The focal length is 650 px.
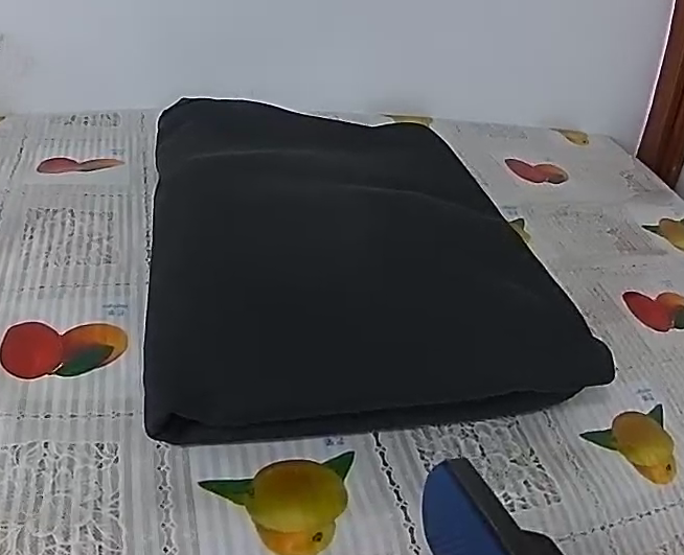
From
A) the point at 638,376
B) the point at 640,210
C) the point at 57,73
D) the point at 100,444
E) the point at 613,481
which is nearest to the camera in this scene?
the point at 100,444

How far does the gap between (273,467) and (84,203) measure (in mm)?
300

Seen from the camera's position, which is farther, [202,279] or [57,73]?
[57,73]

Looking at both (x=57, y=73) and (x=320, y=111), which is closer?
(x=57, y=73)

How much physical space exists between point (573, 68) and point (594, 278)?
0.348 meters

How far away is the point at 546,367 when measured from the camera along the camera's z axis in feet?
1.348

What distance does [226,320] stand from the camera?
40.1 cm

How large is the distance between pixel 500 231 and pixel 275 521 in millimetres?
328

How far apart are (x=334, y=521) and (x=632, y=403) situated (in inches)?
10.31

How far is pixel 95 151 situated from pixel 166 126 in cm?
7.3

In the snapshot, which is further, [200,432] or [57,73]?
[57,73]

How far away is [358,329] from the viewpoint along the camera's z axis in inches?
16.36

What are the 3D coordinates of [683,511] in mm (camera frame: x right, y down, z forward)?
(237, 149, 370)

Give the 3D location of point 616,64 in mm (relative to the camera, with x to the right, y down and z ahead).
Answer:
(387, -283, 796)

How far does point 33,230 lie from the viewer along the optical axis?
46.5 centimetres

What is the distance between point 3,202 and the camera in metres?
0.491

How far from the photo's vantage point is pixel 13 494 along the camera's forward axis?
0.282 m

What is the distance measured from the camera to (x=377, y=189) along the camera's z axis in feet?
1.842

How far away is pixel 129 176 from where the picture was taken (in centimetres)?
55.3

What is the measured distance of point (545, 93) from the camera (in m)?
0.794

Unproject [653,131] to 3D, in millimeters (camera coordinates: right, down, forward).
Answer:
(468, -210, 860)

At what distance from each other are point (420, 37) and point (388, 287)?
38.2 cm

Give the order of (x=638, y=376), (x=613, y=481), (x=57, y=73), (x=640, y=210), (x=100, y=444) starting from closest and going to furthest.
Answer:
(x=100, y=444), (x=613, y=481), (x=638, y=376), (x=57, y=73), (x=640, y=210)
